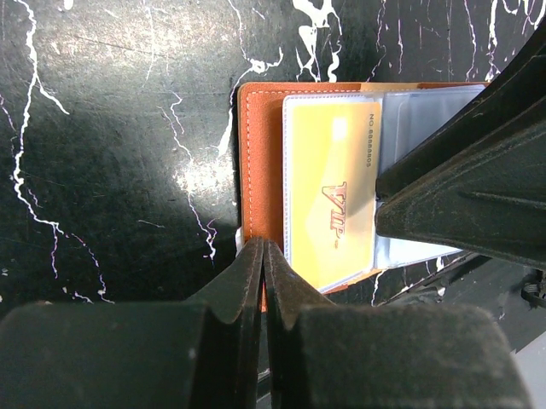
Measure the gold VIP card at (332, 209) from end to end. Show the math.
Actual span ≈ 9.2 cm
Opposite edges: (332, 95), (332, 286)
Span in the image = 286 − 95 = 191 px
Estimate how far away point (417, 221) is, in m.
0.14
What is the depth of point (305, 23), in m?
0.14
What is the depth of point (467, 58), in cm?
19.1
